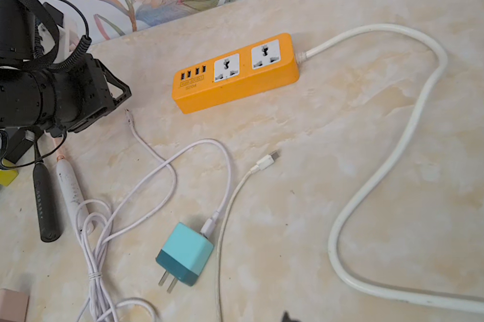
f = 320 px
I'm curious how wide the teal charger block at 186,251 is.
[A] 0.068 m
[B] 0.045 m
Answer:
B
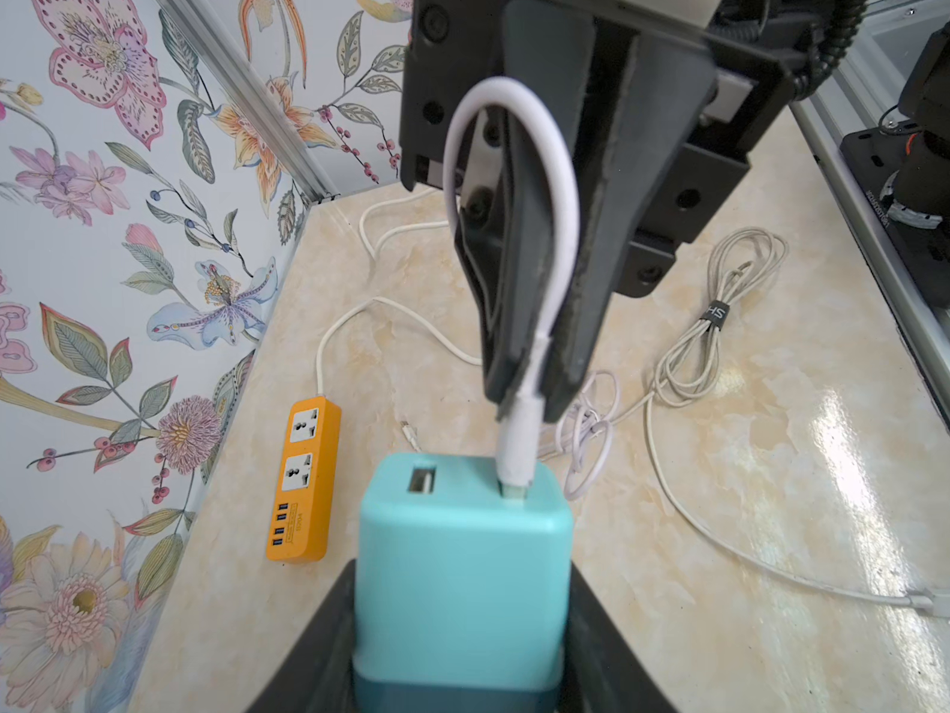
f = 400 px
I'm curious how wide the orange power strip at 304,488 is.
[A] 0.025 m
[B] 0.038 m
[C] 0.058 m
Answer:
C
